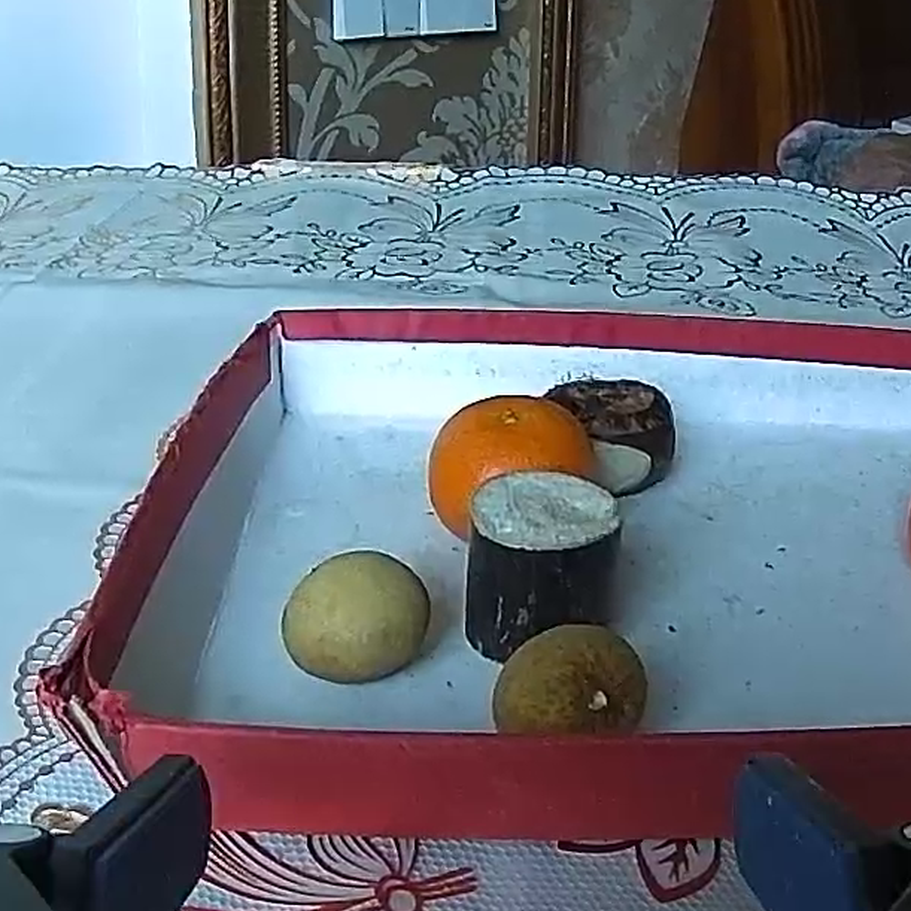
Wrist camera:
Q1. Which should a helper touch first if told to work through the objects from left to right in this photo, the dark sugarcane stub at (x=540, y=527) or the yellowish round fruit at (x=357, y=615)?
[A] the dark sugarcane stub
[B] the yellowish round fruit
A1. [B] the yellowish round fruit

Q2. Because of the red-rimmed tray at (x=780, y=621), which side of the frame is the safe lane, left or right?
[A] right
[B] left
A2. [B] left

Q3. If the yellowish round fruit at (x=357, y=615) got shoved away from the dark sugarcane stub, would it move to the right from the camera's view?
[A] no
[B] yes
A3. [A] no

